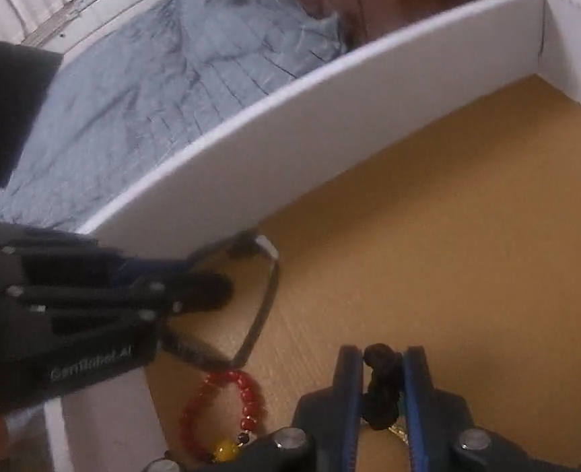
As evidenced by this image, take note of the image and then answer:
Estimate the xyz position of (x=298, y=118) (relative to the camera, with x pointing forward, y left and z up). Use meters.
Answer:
(0.285, -0.004, 0.082)

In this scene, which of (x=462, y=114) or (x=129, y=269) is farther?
(x=462, y=114)

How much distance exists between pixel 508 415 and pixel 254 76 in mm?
712

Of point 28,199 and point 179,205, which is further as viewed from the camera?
point 28,199

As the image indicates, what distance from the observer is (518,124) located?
30.3 centimetres

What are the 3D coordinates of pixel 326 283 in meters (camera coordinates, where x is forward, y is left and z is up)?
(0.295, -0.026, -0.034)

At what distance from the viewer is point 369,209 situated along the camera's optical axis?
31.4 centimetres

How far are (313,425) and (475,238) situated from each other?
22.8 cm

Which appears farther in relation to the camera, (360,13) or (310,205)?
(360,13)

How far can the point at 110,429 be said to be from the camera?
23.3 cm

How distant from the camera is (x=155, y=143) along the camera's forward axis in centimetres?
97.9

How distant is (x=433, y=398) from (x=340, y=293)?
0.667 ft

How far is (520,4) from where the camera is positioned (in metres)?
0.263

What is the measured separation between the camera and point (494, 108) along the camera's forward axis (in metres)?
0.321

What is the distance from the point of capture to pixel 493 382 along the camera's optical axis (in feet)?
0.705

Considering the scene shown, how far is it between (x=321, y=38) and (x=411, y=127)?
38.6 centimetres

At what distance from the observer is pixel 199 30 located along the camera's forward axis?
1.086 meters
